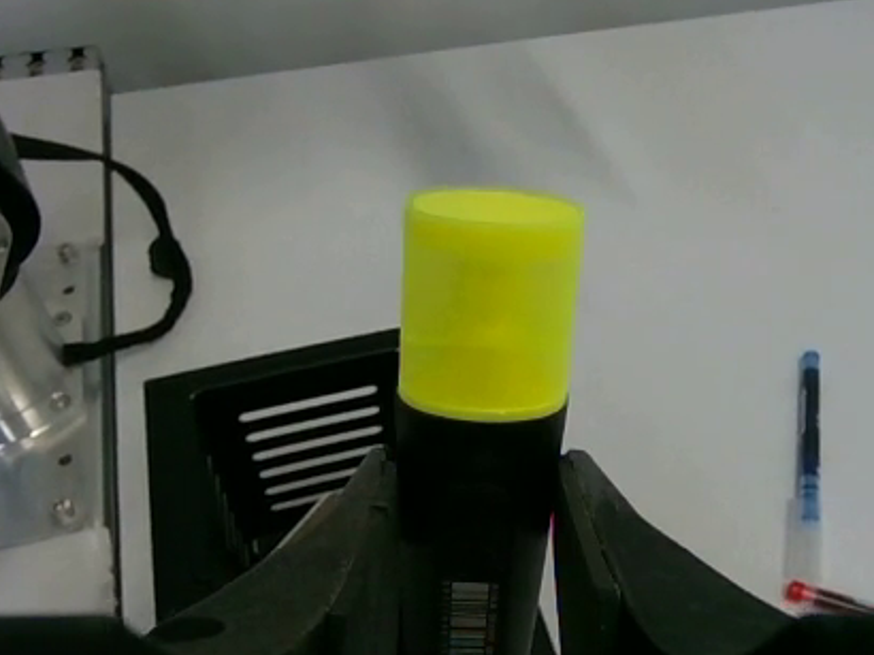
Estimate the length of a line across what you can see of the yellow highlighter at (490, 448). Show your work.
True span ≈ 2.6 cm
Endpoints: (397, 444), (559, 452)
Apparent span = √((559 − 397)² + (452 − 444)²) = 162 px
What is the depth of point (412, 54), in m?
0.75
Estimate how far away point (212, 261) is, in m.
0.51
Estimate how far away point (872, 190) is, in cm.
58.0
